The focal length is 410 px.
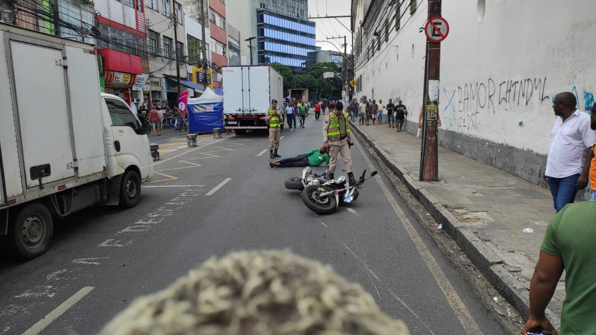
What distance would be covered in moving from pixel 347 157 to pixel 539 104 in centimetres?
395

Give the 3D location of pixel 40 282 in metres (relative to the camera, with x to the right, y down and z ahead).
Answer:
(-2.70, 1.20, 4.30)

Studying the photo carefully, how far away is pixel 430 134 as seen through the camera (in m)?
8.64

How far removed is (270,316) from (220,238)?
16.1ft

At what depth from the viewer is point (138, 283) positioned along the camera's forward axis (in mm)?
4223

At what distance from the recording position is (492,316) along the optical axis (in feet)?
11.7

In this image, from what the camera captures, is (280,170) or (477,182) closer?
(477,182)

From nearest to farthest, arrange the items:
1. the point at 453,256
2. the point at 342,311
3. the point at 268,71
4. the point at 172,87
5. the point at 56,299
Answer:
1. the point at 342,311
2. the point at 56,299
3. the point at 453,256
4. the point at 268,71
5. the point at 172,87

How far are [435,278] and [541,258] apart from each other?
2.22 metres

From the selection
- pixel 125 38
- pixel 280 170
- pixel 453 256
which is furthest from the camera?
pixel 125 38

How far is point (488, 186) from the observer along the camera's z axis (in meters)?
8.12

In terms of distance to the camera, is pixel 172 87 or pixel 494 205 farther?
pixel 172 87

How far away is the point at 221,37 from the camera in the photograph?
51688 millimetres

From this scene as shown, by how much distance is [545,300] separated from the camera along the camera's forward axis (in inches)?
88.1

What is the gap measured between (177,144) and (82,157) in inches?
525

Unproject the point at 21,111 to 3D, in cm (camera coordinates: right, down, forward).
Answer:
(-312, -63, 464)

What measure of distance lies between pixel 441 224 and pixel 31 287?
5260 millimetres

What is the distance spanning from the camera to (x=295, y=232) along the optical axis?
5.85m

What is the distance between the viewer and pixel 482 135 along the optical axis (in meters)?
11.1

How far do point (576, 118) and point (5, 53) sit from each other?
6248 mm

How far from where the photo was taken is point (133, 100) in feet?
91.3

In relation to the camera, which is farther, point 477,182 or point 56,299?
point 477,182

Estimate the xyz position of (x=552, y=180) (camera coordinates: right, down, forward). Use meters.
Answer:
(3.00, 0.15, 4.84)
